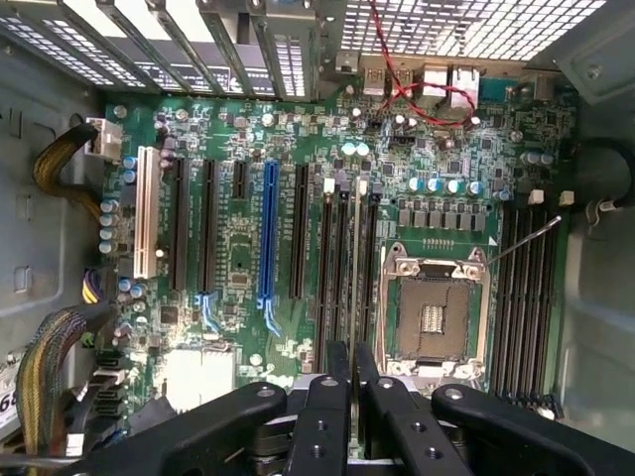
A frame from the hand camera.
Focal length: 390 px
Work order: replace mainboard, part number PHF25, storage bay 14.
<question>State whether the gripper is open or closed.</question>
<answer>The gripper looks closed or nearly closed, with its fingers close together.</answer>
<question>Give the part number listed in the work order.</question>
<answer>PHF25</answer>
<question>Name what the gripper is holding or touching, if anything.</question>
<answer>Apparently a thin upright stick-like board</answer>
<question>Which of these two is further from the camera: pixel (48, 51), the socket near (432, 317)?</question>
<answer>the socket near (432, 317)</answer>
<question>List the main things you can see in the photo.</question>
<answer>Green circuit board, metal case, expansion slots, cables, black gripper</answer>
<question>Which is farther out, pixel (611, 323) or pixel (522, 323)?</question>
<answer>pixel (522, 323)</answer>
